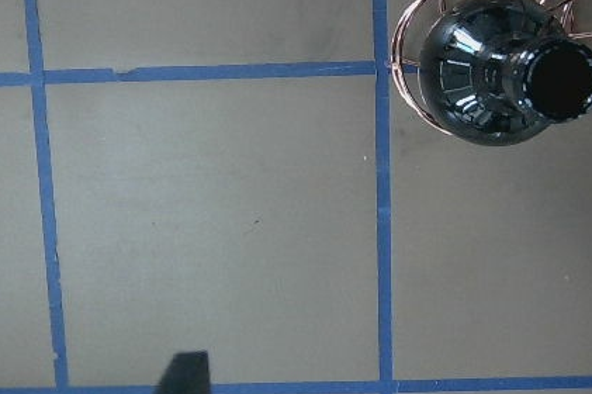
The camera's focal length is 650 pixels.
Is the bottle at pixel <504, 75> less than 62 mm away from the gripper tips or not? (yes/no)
no
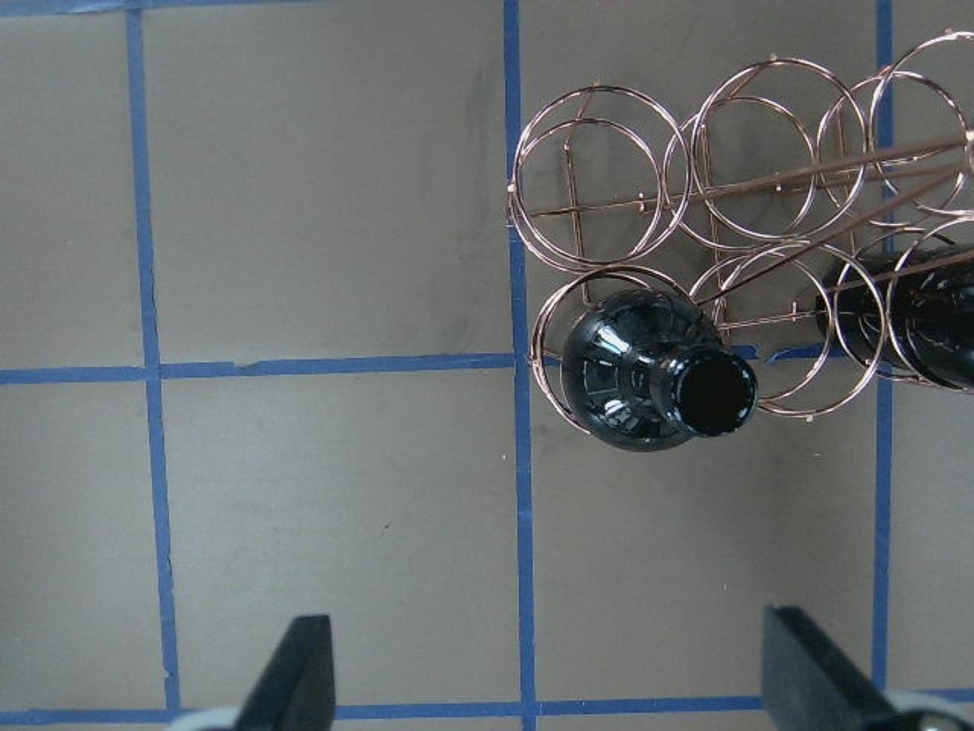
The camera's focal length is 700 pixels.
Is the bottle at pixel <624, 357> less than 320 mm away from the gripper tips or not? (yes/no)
yes
